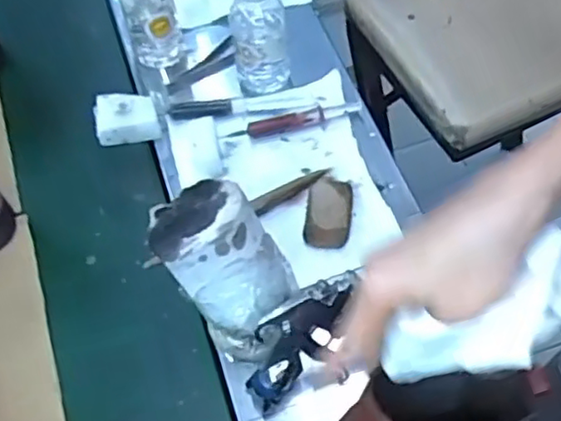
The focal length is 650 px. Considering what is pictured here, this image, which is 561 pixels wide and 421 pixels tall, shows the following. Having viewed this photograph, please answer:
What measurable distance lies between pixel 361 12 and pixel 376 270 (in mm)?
629

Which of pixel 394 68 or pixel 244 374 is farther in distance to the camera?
pixel 394 68

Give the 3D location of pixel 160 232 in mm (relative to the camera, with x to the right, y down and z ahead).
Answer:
(-90, 18, 502)

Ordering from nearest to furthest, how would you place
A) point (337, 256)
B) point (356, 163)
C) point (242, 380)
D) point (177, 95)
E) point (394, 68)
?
point (242, 380) → point (337, 256) → point (356, 163) → point (177, 95) → point (394, 68)

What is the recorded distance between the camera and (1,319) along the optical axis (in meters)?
0.645

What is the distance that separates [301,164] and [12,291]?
31.9cm

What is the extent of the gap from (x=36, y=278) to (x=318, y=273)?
291mm

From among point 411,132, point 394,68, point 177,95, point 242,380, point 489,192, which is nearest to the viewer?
point 489,192

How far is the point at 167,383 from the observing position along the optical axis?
1.944 ft

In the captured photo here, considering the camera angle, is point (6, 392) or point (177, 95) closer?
point (6, 392)

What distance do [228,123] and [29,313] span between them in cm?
27.9

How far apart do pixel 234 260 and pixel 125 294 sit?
21.1 centimetres

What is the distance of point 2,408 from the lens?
0.586m

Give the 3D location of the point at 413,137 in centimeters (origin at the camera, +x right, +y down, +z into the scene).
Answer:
(34.3, -18.4, 168.2)

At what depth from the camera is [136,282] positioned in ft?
2.166

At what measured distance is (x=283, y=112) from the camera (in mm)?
715

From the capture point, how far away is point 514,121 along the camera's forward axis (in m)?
0.800

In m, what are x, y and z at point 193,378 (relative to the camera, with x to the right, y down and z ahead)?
(-0.080, 0.154, 0.594)

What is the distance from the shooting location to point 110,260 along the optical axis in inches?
26.56

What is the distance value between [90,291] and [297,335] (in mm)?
256

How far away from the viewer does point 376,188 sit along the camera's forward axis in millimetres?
666

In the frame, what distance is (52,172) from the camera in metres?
0.736
